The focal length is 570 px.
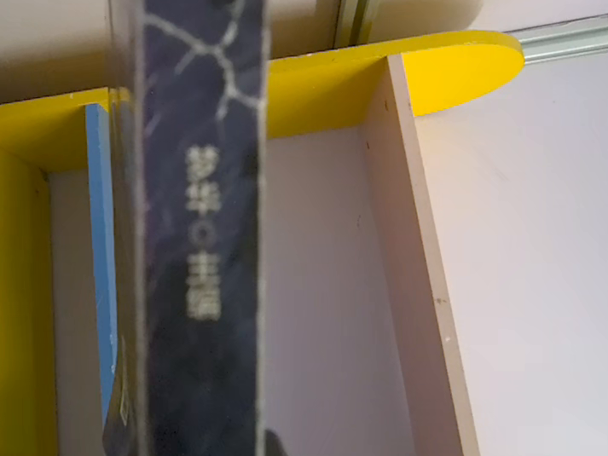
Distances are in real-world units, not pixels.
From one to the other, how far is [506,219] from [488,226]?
0.068 feet

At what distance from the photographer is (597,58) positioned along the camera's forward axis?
707 mm

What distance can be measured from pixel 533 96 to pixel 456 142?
0.333ft

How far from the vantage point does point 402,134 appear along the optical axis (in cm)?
48.8

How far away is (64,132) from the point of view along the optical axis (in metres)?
0.54

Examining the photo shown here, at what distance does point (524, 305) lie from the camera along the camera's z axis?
2.252 ft

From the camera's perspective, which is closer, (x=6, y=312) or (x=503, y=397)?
(x=6, y=312)

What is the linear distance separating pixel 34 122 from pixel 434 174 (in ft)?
1.44

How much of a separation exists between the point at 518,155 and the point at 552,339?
0.612 ft

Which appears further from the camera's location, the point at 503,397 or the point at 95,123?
the point at 503,397

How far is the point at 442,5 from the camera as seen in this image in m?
0.57

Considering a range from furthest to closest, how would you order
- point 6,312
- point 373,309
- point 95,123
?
point 373,309, point 6,312, point 95,123

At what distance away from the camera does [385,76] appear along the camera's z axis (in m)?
0.51

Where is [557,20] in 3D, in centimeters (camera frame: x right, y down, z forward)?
(27.4, -21.8, 66.6)

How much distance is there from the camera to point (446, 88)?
0.61m

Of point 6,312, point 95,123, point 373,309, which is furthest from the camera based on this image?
point 373,309

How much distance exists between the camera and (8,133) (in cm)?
52.4

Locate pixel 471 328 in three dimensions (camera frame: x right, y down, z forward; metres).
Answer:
(0.172, 0.095, 0.681)

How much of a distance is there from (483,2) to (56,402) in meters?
0.61

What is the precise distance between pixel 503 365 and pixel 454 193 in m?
0.18

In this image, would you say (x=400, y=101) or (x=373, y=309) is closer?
(x=400, y=101)

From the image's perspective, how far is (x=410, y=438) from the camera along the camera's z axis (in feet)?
2.19

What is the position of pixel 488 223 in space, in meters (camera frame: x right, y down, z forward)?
(0.197, -0.011, 0.689)
